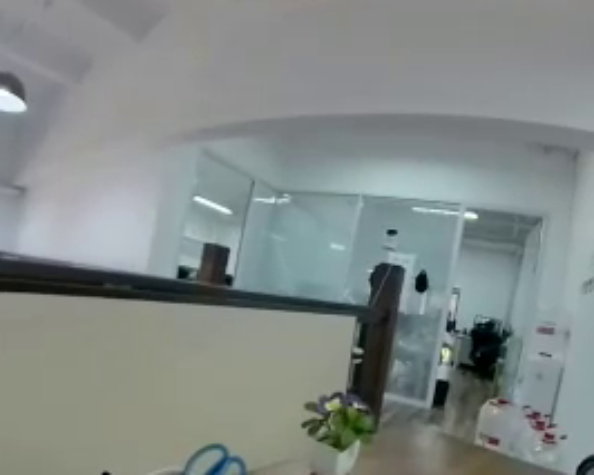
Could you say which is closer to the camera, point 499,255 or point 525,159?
point 525,159

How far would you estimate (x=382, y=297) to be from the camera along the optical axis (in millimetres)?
1759

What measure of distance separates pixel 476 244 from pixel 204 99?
12.271 feet

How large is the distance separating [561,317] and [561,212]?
4.428 feet

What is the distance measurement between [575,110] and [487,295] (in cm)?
336.4

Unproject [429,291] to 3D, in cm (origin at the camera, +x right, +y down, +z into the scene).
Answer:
(139.9, 54.4, 340.0)

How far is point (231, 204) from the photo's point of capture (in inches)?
169.71

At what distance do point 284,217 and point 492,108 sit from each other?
3.197 metres

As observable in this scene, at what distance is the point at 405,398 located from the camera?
10.667 feet

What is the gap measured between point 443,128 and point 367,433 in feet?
6.086

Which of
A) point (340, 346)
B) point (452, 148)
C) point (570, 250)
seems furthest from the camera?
point (452, 148)

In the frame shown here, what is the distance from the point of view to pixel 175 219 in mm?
3481

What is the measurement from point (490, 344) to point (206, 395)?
15.076 ft

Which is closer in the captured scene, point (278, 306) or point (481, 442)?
point (278, 306)

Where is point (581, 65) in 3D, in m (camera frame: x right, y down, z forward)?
(1.432, -1.087, 1.417)

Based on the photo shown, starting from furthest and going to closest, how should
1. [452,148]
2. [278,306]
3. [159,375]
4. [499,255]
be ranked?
1. [499,255]
2. [452,148]
3. [278,306]
4. [159,375]

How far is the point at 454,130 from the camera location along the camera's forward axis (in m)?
1.850

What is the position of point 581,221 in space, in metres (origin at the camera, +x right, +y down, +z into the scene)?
(2.356, -0.281, 2.241)

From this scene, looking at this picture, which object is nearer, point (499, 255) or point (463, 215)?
point (463, 215)

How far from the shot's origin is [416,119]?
189.7cm

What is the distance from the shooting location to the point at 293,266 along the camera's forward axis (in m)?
4.329

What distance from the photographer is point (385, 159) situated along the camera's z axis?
12.817 ft

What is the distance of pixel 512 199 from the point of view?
10.089ft
